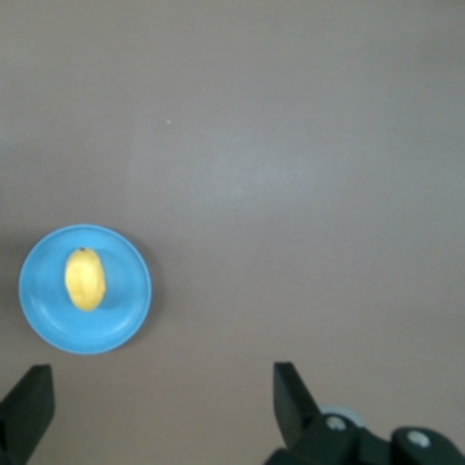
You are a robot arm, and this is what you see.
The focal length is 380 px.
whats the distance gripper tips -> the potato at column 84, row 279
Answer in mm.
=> roughly 381 mm
